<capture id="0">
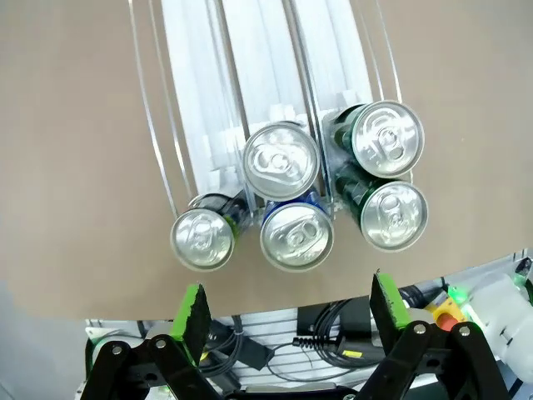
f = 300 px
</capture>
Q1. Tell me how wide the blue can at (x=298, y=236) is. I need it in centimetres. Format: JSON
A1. {"estimate_cm": 5.2}

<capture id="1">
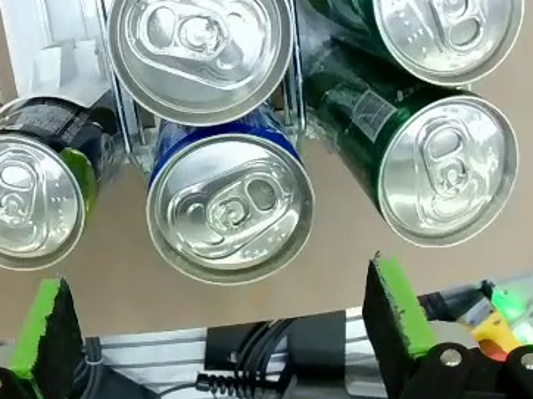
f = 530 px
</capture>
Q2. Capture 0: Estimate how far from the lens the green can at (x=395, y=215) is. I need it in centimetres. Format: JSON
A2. {"estimate_cm": 20.3}

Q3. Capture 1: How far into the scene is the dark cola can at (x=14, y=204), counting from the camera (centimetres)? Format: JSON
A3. {"estimate_cm": 17.9}

